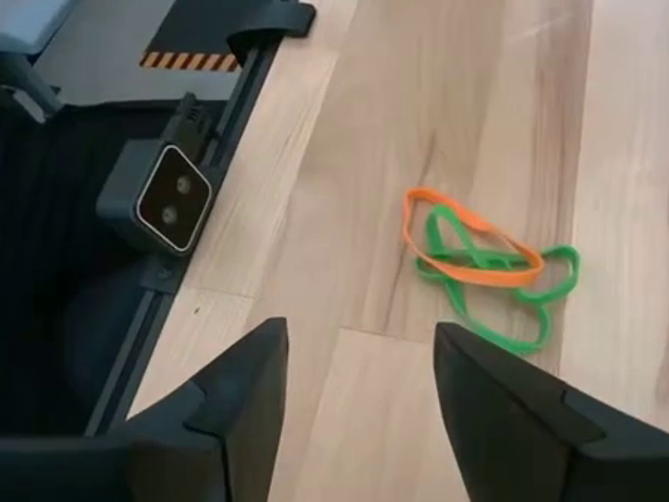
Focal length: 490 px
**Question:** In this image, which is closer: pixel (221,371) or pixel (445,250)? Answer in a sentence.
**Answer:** Pixel (221,371) is closer.

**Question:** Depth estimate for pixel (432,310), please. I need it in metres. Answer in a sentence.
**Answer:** That's 0.218 meters.

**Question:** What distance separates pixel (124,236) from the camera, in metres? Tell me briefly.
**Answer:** 0.231 meters.

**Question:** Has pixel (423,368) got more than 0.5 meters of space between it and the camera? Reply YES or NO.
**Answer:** NO.

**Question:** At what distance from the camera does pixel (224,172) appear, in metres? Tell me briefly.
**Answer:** Maybe 0.281 meters.

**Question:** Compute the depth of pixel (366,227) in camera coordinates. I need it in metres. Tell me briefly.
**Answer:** Roughly 0.244 meters from the viewpoint.

